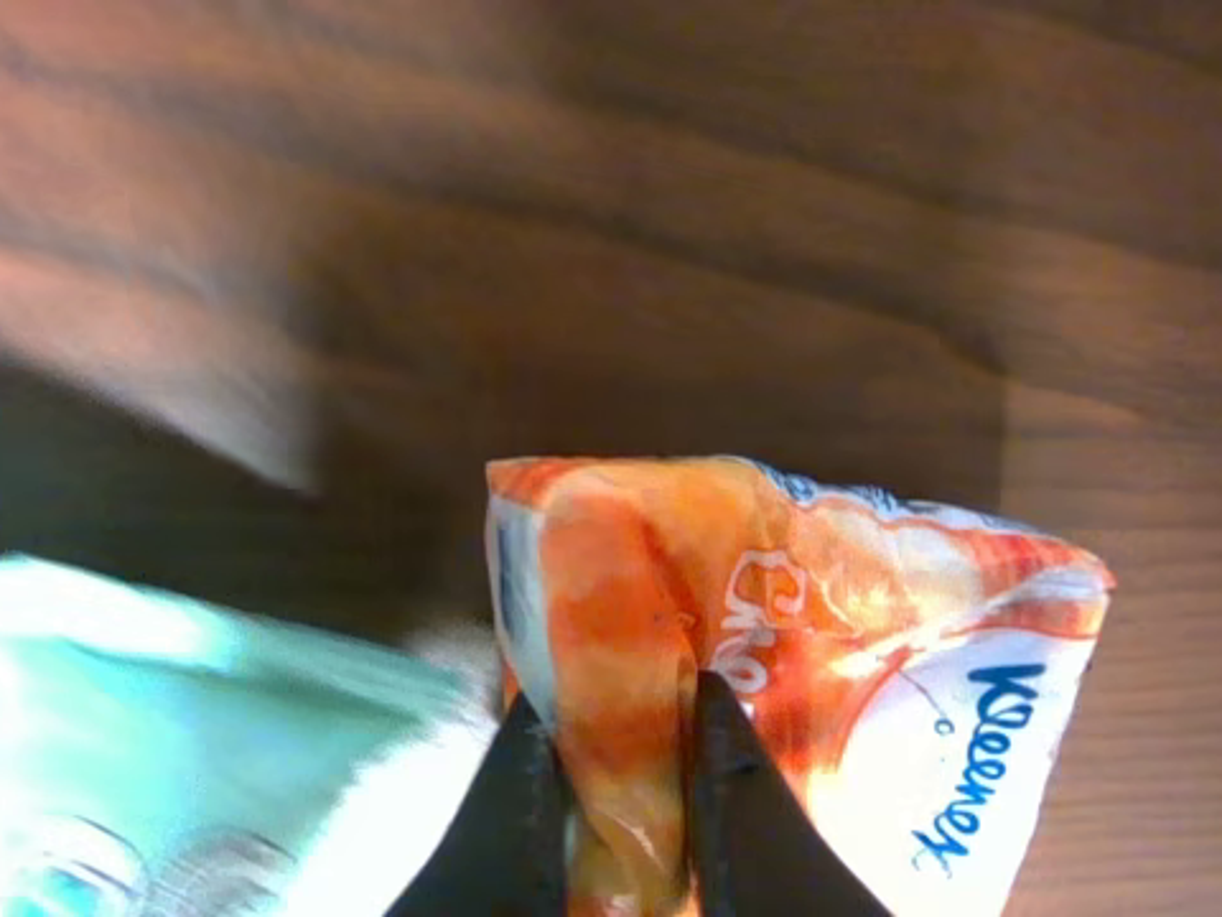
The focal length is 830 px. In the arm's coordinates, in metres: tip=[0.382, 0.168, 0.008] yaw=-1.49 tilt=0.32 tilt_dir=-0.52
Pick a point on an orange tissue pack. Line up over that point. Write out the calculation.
Orange tissue pack: pixel (821, 635)
Spot straight below the gripper: (604, 758)
Offset right in the picture ≈ 0.023 m
Offset up in the picture ≈ 0.015 m
Picture right, in the arm's axes = (cos(yaw), sin(yaw)) = (cos(-1.49), sin(-1.49)) = (0.081, -0.997)
Picture up, in the arm's axes = (-sin(yaw), cos(yaw)) = (0.997, 0.081)
Move = offset right * picture right + offset up * picture up = 0.023 * (0.081, -0.997) + 0.015 * (0.997, 0.081) = (0.017, -0.022) m
Goal = tip + move = (0.382, 0.168) + (0.017, -0.022) = (0.399, 0.146) m
Length of the move = sqrt(0.017^2 + (-0.022)^2) = 0.028 m
Already lined up (within 0.02 m)? 0.028 >= 0.02, so no
